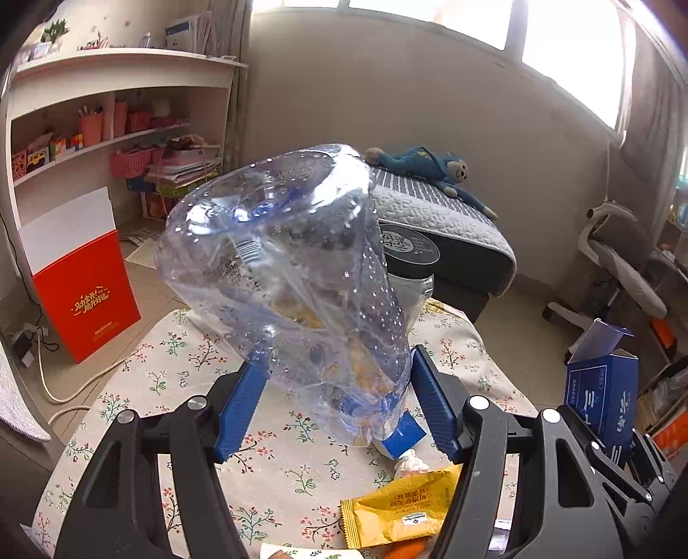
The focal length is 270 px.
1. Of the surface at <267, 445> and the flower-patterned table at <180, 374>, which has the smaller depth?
the surface at <267, 445>
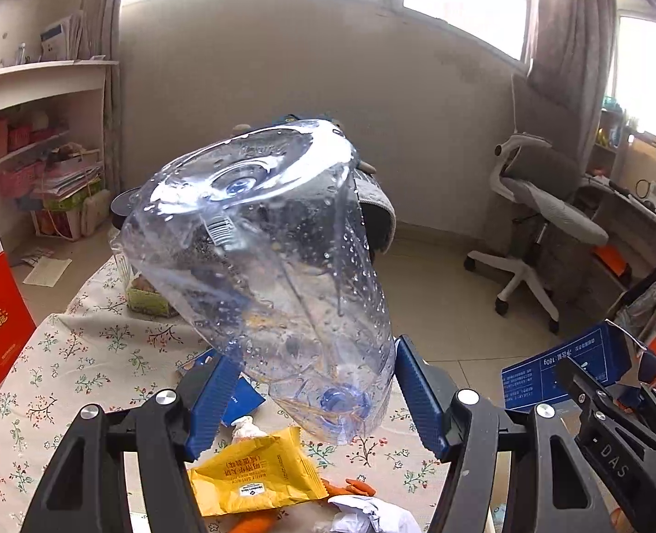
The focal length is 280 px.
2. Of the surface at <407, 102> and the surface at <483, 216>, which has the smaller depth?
the surface at <407, 102>
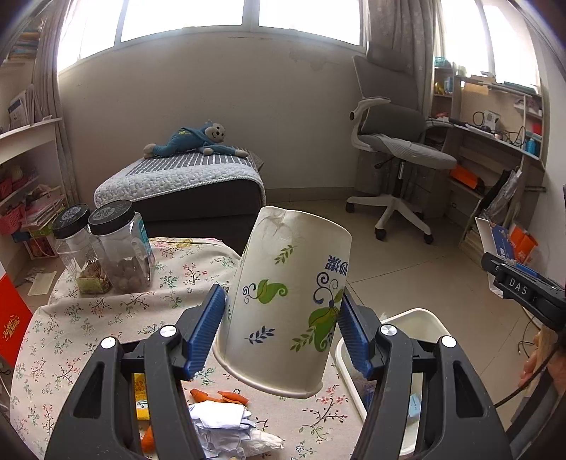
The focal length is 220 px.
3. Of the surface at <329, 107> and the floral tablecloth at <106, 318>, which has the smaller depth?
the floral tablecloth at <106, 318>
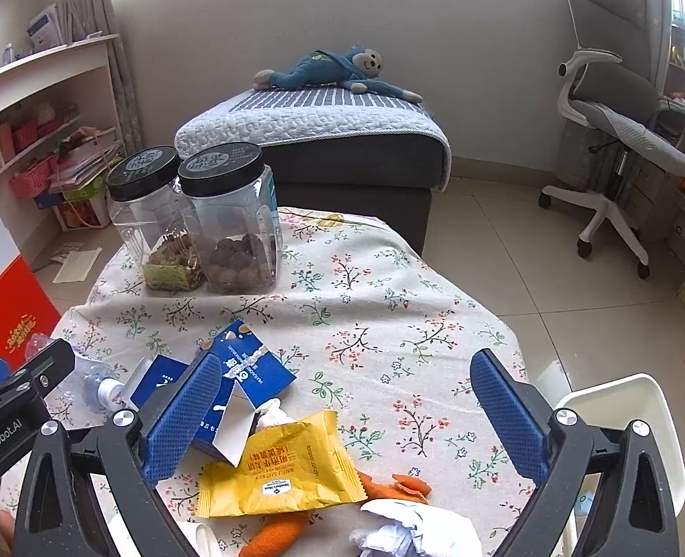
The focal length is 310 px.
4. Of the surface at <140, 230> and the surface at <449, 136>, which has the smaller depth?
the surface at <140, 230>
